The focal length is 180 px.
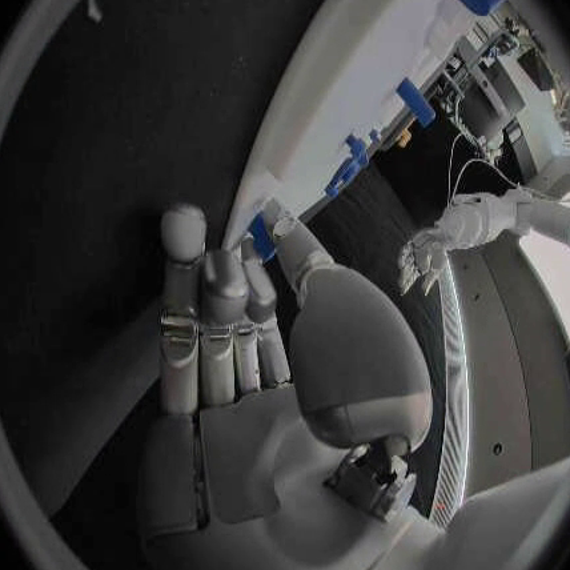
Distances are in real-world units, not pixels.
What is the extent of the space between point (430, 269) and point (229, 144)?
1.520ft

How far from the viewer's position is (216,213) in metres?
0.10

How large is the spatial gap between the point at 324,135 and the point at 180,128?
6.7cm

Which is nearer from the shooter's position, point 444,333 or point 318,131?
point 318,131

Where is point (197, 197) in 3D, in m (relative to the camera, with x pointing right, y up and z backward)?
(-0.040, 0.032, -0.073)

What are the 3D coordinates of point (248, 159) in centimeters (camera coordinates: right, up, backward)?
(-1.9, 5.1, -8.1)

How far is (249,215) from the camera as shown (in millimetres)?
116

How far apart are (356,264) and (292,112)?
107.7 centimetres

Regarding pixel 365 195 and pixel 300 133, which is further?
pixel 365 195

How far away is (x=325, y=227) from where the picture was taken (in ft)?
3.41

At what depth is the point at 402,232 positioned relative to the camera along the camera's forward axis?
66.01 inches

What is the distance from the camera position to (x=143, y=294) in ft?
0.27

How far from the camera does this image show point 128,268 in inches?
2.41

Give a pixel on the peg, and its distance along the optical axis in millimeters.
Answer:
(263, 239), 124 millimeters

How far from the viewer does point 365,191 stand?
1570 mm

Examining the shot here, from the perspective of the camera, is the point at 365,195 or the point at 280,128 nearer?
the point at 280,128

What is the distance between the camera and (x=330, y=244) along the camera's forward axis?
3.264ft

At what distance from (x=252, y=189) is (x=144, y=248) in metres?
0.06
